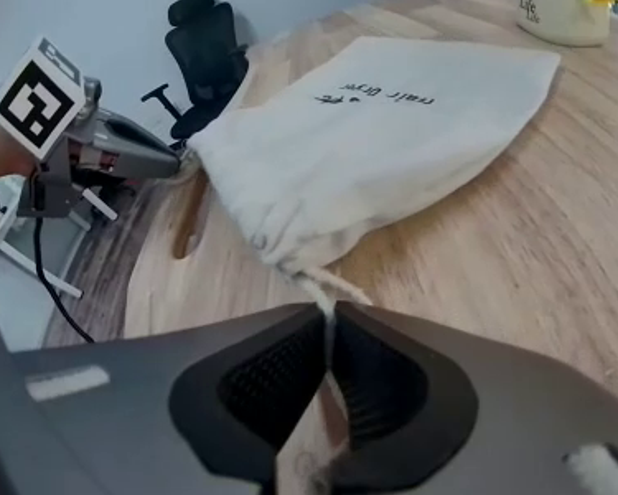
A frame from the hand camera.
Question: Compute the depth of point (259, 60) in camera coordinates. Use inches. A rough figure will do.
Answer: 17 in

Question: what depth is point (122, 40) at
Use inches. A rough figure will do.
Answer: 47 in

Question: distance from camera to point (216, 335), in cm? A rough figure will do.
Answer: 8 cm

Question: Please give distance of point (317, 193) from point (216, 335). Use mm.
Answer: 87 mm

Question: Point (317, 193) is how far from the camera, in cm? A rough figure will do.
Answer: 14 cm

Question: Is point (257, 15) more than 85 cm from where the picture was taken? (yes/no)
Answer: Yes

